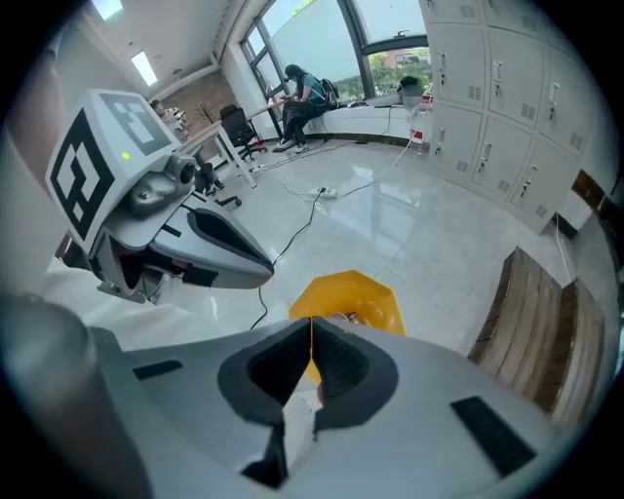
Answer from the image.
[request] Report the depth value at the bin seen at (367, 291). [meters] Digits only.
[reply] 0.344
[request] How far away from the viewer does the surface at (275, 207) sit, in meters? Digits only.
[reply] 1.134
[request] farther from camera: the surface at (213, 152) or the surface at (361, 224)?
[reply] surface at (213, 152)
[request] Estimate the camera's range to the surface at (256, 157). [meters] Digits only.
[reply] 2.500
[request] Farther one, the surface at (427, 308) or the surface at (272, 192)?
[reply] surface at (272, 192)
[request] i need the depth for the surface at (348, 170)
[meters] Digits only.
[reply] 1.155
